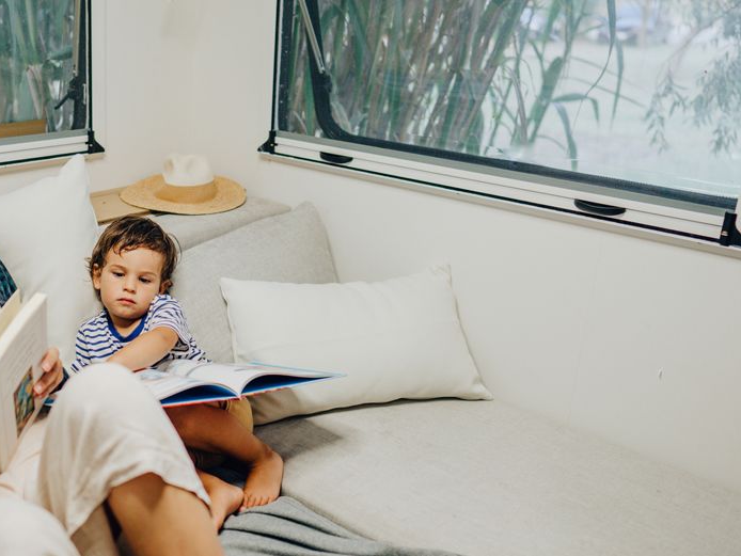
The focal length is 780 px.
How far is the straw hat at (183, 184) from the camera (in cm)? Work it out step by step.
Edge pixels: (119, 193), (246, 192)
True size ≈ 36.6 cm
Size in the image = √((246 - 119)² + (193 - 192)²) = 127 px
Depth = focal length × true size / size in the image = 780 × 36.6 / 127 = 224.8 cm
